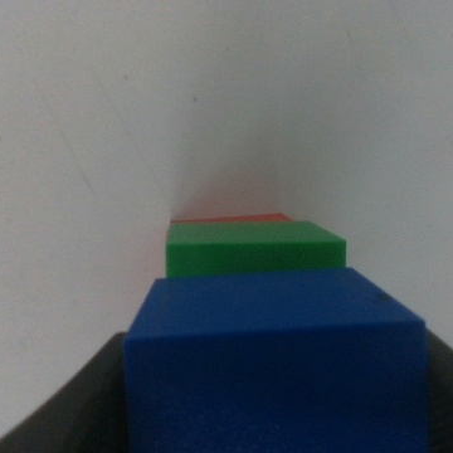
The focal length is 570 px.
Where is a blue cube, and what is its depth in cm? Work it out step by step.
Location: (273, 366)
Opposite edges: (123, 360), (427, 360)
Size in pixels = 427 - 123 = 304 px
True size ≈ 5.4 cm
Distance from the camera = focal length * true size / size in pixels = 570 * 5.4 / 304 = 10.1 cm
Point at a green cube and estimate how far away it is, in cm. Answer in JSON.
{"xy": [252, 248], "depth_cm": 17.7}
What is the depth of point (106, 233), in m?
0.24
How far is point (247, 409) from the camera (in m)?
0.10
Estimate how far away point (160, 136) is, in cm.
24.2
